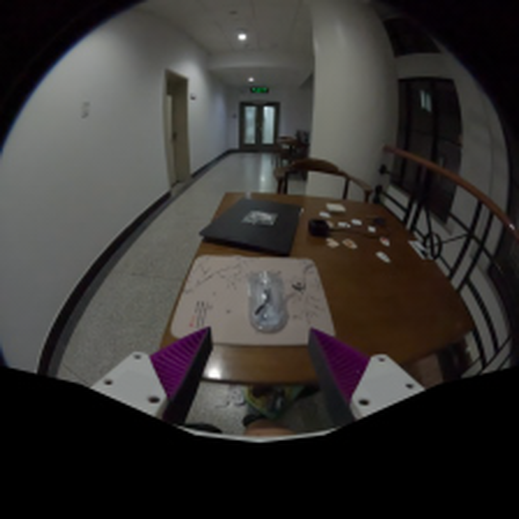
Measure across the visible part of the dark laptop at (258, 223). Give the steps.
True span ≈ 22.3 cm
Opposite edges: (220, 216), (295, 231)
Span in pixels = √((295 - 220)² + (231 - 216)²) = 76 px
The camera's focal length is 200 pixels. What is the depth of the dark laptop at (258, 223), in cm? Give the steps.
Depth = focal length · true span / span in pixels = 200 · 22.3 / 76 = 58.7 cm
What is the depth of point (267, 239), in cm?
49.0
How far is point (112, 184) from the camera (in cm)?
147.7
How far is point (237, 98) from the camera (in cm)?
523.1
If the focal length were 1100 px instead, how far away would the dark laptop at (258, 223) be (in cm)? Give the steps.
Depth = focal length · true span / span in pixels = 1100 · 22.3 / 76 = 322.8 cm
